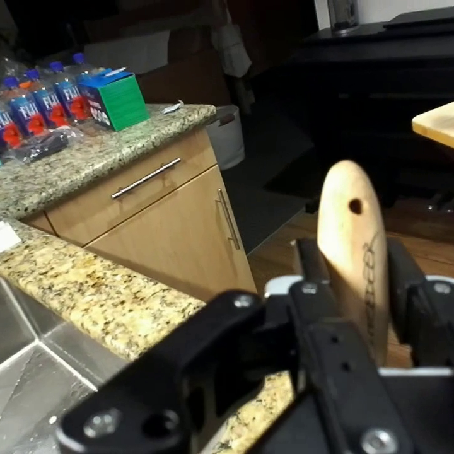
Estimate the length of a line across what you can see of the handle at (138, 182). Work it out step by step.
Actual span: about 20.0 cm
Edge pixels: (111, 198), (180, 158)
Apparent span = sqrt((180 - 111)^2 + (198 - 158)^2) = 80 px
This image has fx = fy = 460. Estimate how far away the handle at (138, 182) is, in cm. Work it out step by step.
Distance from the camera = focal length * actual span / apparent span = 460 * 20.0 / 80 = 115.0 cm
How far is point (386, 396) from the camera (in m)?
0.078
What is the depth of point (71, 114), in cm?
130.3
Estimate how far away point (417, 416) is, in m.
0.085
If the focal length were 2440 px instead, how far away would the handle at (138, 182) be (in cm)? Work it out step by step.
Distance from the camera = focal length * actual span / apparent span = 2440 * 20.0 / 80 = 610.0 cm
